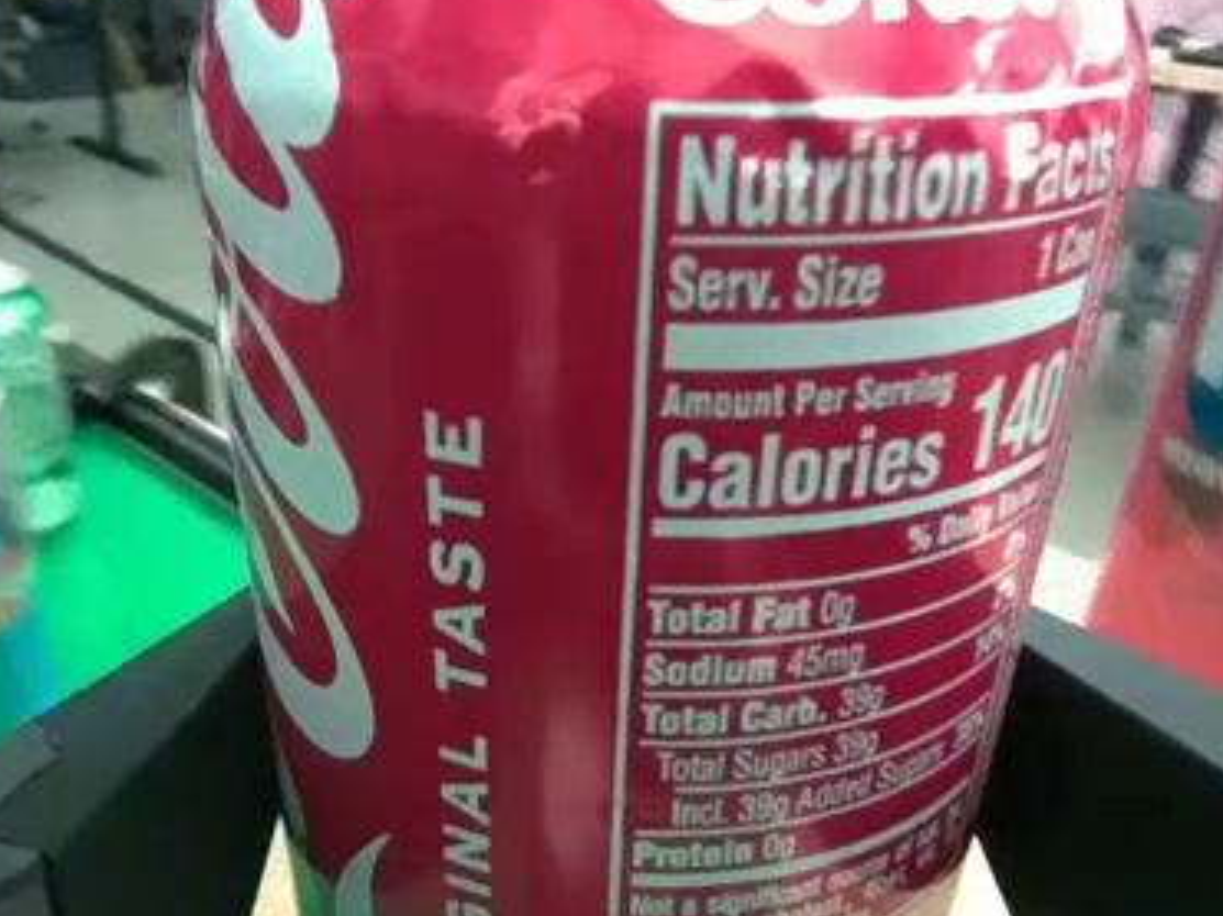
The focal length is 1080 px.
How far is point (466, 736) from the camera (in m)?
0.069
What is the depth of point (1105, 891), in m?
0.079
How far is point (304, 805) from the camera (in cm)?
8.3
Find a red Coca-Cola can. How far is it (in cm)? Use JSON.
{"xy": [664, 136], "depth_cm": 5.2}
